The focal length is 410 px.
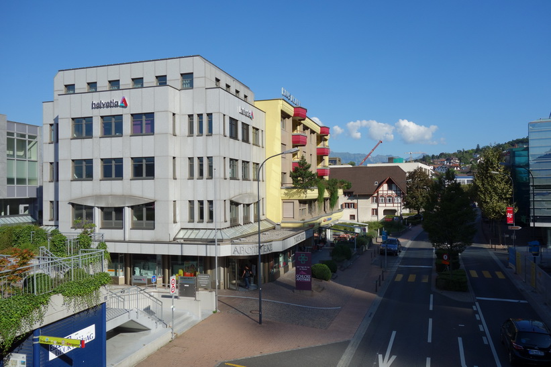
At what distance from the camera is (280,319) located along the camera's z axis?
23531mm

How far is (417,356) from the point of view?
1791 centimetres

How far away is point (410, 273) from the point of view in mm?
37094

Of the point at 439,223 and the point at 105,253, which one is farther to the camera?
the point at 439,223

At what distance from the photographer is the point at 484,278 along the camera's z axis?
34.8 meters

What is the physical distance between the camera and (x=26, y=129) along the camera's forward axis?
138ft

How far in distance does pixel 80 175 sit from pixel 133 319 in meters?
17.3

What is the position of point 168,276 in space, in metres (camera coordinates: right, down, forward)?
(-8.08, 7.02, 31.16)

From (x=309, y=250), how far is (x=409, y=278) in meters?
13.9

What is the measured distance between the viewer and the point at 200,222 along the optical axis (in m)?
31.6

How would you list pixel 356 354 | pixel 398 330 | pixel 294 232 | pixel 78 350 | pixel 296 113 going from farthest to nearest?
pixel 296 113
pixel 294 232
pixel 398 330
pixel 356 354
pixel 78 350

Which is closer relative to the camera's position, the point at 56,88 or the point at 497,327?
the point at 497,327

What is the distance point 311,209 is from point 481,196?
993 inches

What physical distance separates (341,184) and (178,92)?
3305 centimetres

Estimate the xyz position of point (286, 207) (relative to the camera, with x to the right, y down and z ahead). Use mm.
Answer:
(1150, 2587, 44312)

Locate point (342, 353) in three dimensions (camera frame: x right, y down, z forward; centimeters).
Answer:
(299, 759, 1844)

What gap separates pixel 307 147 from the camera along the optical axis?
54625 mm

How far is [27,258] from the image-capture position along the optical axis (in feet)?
44.3

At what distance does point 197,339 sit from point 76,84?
1018 inches

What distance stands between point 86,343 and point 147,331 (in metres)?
5.24

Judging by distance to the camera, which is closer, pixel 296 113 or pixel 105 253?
pixel 105 253

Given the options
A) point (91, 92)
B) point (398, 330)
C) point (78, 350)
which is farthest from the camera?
point (91, 92)

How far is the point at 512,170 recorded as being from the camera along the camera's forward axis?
2493 inches
